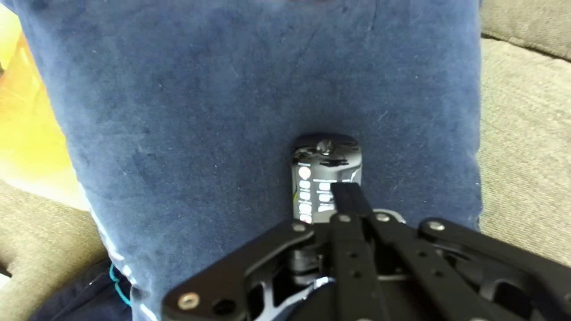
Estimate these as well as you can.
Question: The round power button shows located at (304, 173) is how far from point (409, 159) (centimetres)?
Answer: ~10.3 cm

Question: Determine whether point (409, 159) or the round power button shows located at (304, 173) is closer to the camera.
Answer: The round power button shows located at (304, 173)

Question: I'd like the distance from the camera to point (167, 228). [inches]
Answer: ~10.1 in

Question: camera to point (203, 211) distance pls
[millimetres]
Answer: ~250 mm

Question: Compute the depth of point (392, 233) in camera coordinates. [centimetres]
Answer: ~11.6 cm

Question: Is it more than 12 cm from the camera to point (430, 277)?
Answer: No

